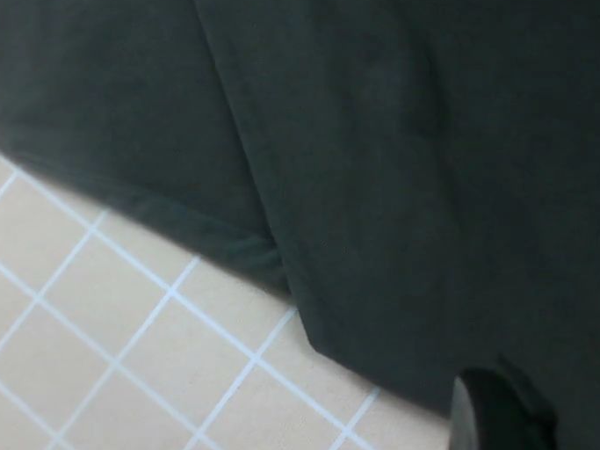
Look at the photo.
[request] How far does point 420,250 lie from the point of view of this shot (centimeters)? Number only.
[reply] 34
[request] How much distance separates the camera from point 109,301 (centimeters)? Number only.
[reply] 36
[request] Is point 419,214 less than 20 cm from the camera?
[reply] no
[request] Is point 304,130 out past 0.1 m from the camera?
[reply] yes
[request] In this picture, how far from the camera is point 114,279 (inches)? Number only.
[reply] 14
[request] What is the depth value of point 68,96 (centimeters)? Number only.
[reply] 38
